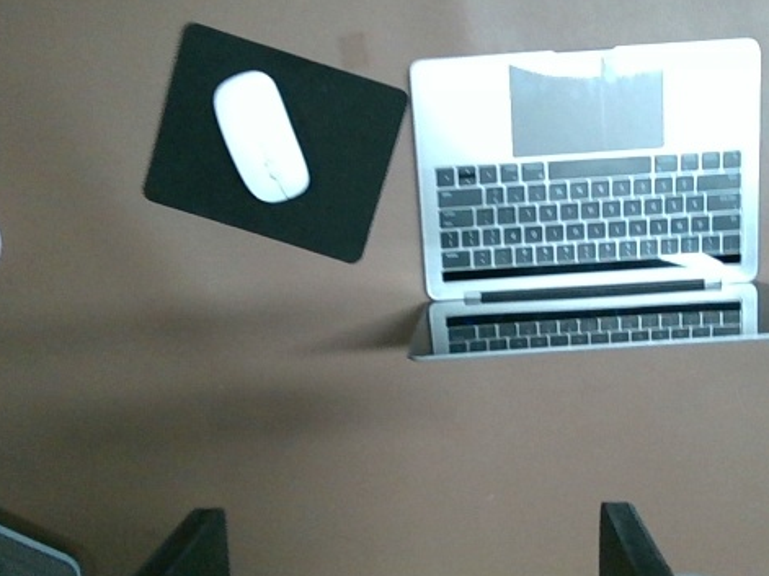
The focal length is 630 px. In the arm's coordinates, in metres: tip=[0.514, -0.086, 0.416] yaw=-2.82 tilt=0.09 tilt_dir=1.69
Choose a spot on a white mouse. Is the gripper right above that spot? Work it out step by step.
White mouse: at (258, 132)
Going straight down, the gripper lands at: (454, 265)
Error right in the picture ≈ -0.166 m
Error up in the picture ≈ 0.120 m
Picture right, in the arm's axes = (cos(yaw), sin(yaw)) = (cos(-2.82), sin(-2.82)) = (-0.949, -0.316)
Picture up, in the arm's axes = (-sin(yaw), cos(yaw)) = (0.316, -0.949)
Move = error right × picture right + error up × picture up = -0.166 × (-0.949, -0.316) + 0.120 × (0.316, -0.949) = (0.195, -0.061) m
Goal = tip + move = (0.514, -0.086) + (0.195, -0.061) = (0.709, -0.147) m
Length of the move = √(0.195² + (-0.061)²) = 0.204 m
Lined up (within 0.02 m)? 0.204 ≥ 0.02, so no
